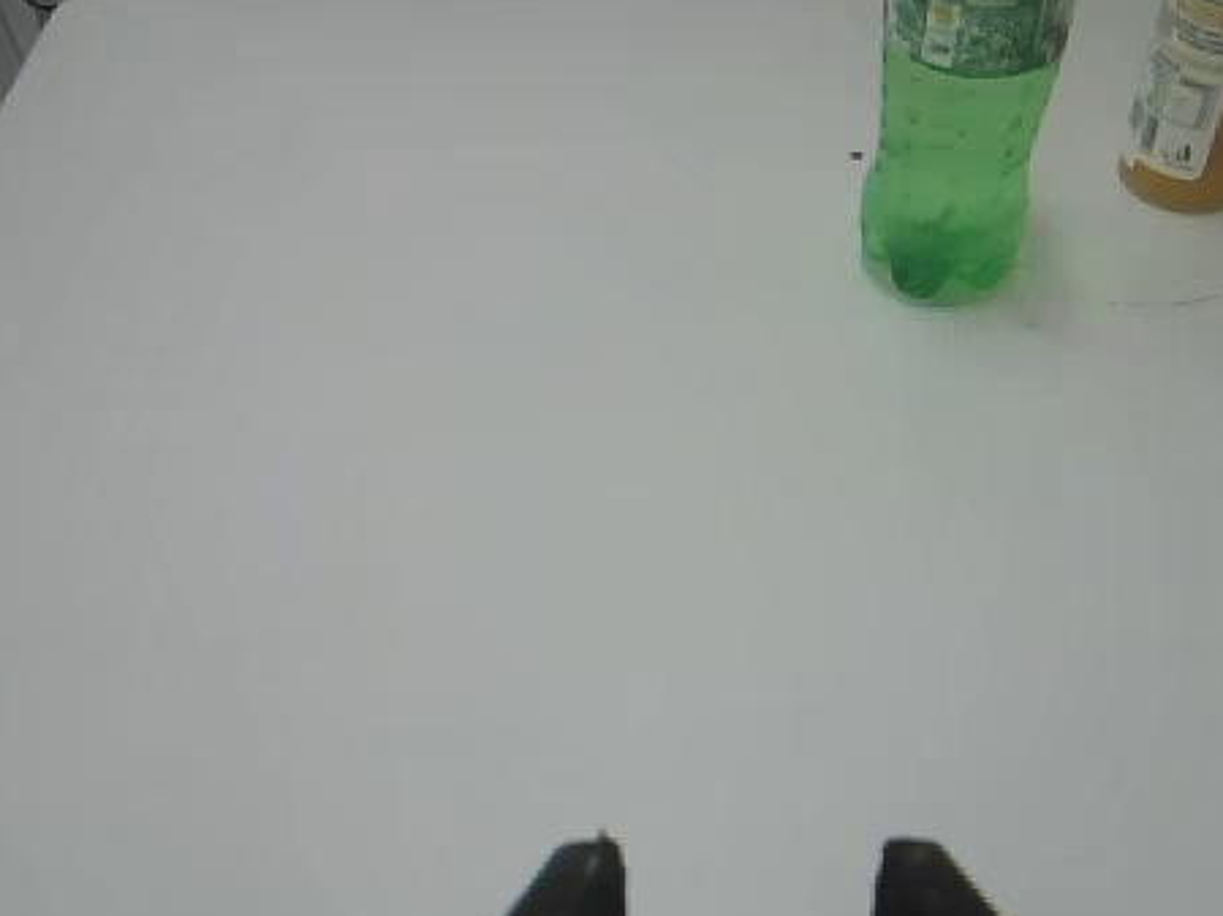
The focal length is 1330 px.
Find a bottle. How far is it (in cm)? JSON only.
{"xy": [971, 42], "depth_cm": 38.3}
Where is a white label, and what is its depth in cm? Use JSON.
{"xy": [1208, 23], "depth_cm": 44.2}
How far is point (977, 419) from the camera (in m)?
0.425
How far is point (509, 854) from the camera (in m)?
0.321
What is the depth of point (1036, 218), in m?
0.495
